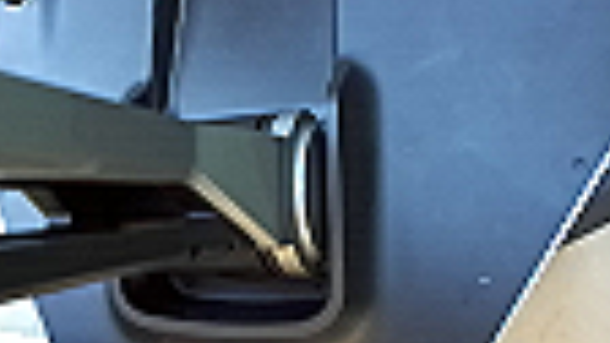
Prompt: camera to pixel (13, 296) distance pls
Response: 18 cm

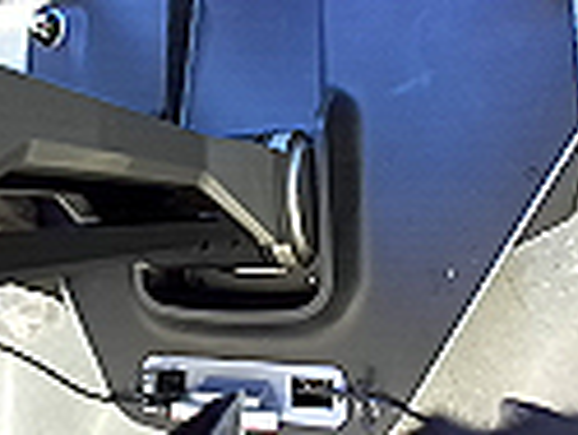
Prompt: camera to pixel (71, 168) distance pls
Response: 19 cm

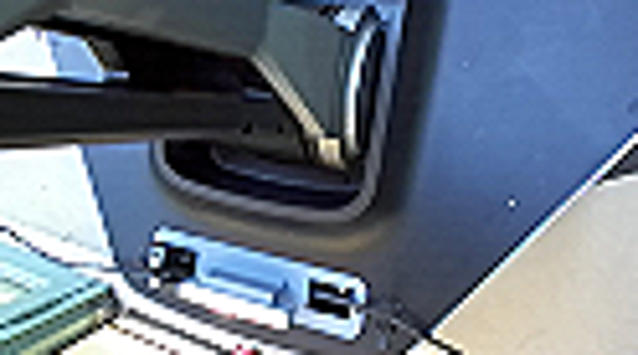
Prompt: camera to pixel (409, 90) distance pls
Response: 38 cm

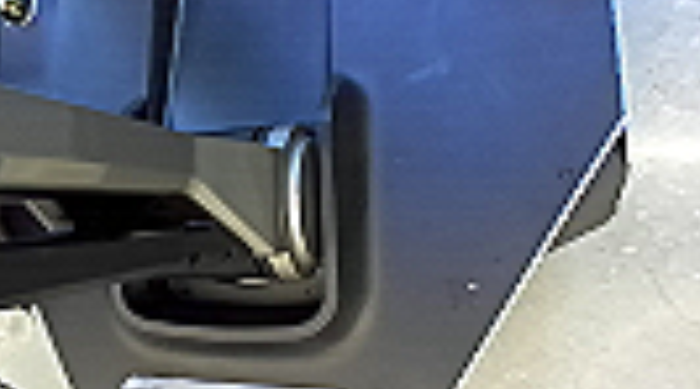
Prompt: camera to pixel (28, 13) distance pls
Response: 53 cm

